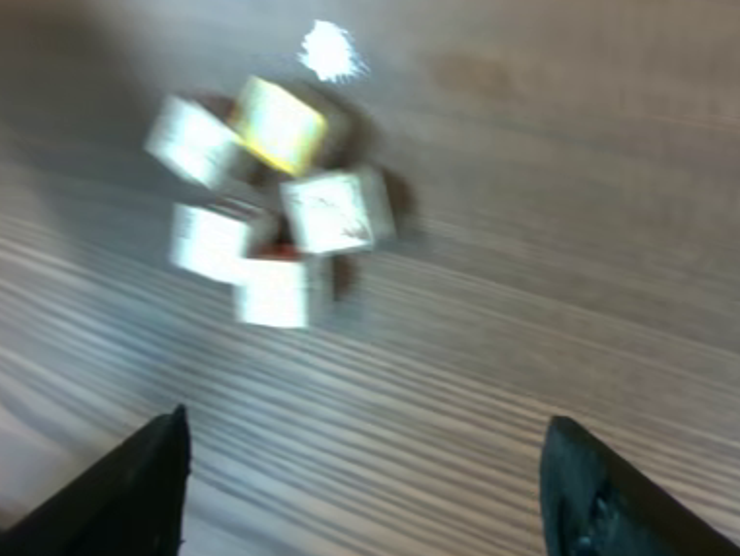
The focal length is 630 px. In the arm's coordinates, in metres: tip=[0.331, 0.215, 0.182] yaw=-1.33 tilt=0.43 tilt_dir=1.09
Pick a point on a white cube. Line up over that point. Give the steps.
White cube: at (338, 208)
Where the gripper would land: (510, 233)
Error right in the image: about -0.067 m
Error up in the image: about 0.011 m
Image right, in the arm's axes = (cos(yaw), sin(yaw)) = (cos(-1.33), sin(-1.33)) = (0.238, -0.971)
Image up, in the arm's axes = (-sin(yaw), cos(yaw)) = (0.971, 0.238)
Move = error right * image right + error up * image up = -0.067 * (0.238, -0.971) + 0.011 * (0.971, 0.238) = (-0.005, 0.068) m
New position = tip + move = (0.331, 0.215) + (-0.005, 0.068) = (0.326, 0.283) m
Length of the move = sqrt((-0.005)^2 + 0.068^2) = 0.068 m
Lined up to begin with (within 0.02 m)? 0.068 >= 0.02, so no
